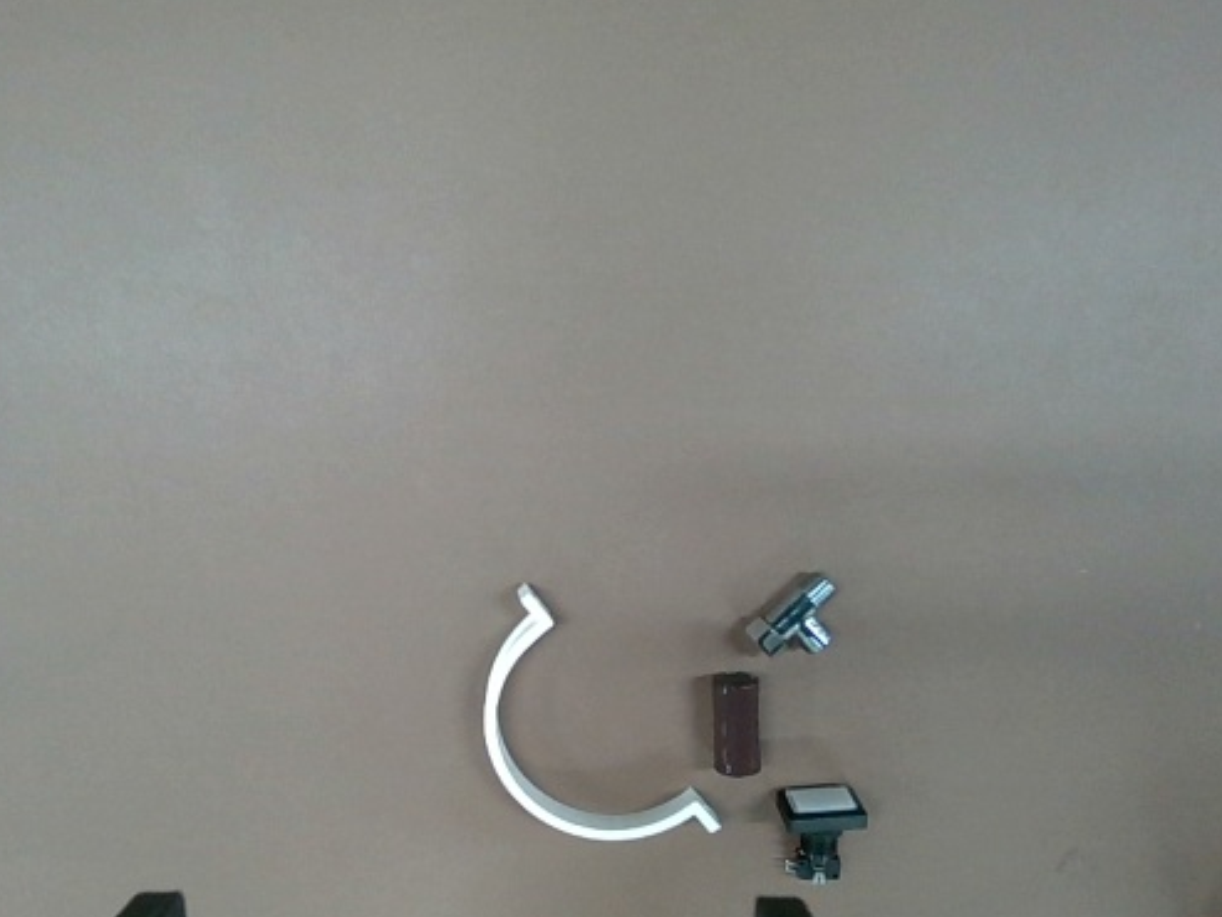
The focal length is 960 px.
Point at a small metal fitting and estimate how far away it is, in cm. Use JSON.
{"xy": [789, 625], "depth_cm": 59.3}
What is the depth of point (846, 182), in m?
0.556
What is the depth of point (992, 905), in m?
0.655
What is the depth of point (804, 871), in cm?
63.3
